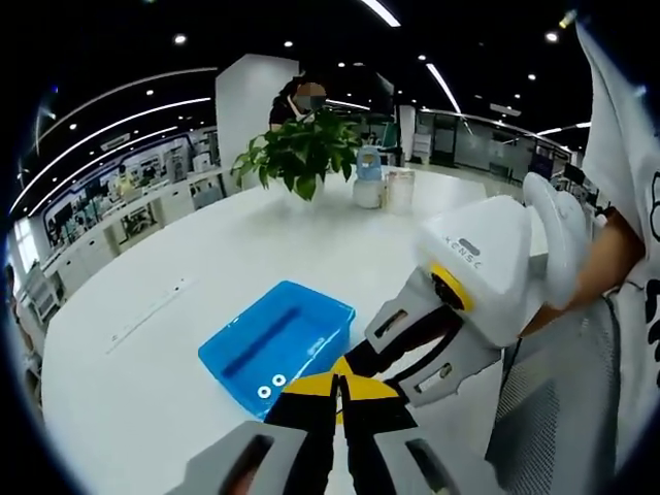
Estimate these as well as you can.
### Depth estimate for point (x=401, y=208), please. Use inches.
25.6 inches

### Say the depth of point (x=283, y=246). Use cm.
50.4 centimeters

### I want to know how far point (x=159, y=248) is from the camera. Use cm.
55.0 centimeters

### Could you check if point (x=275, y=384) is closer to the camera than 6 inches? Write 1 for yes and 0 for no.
0

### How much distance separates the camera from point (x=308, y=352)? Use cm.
26.7 centimeters

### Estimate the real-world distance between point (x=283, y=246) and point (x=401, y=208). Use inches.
15.1 inches

